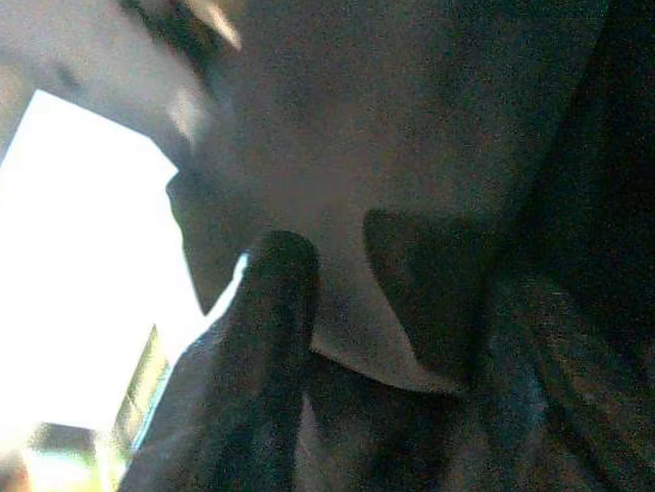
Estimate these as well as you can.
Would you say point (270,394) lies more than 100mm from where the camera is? No.
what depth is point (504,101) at 85mm.
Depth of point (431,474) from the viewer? 90mm.
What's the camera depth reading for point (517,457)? 67mm.
